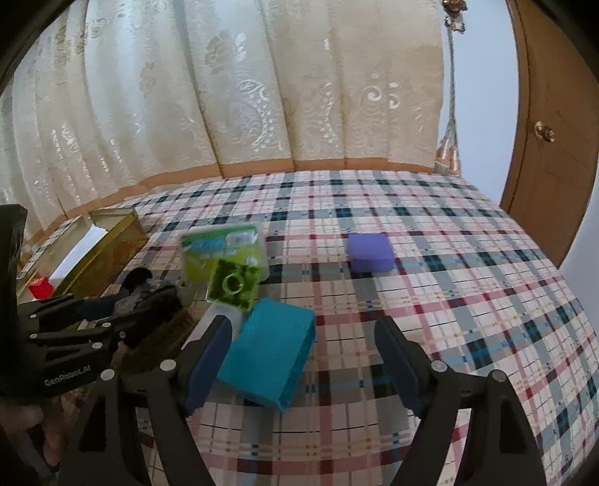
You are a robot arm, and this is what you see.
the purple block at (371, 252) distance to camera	20cm
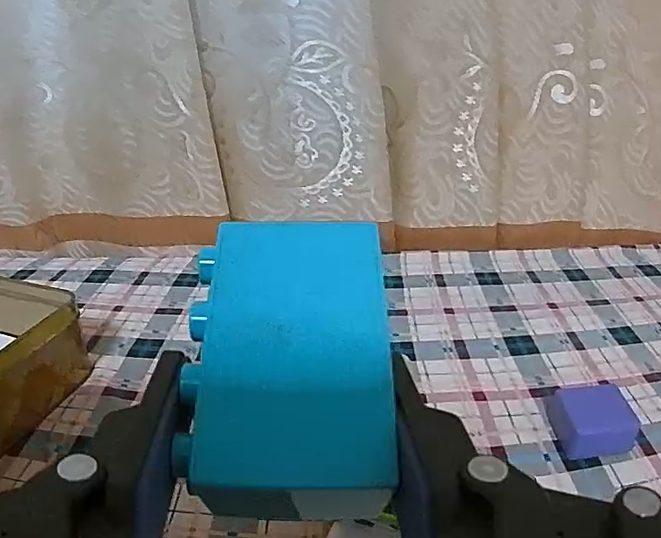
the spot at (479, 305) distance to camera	40cm
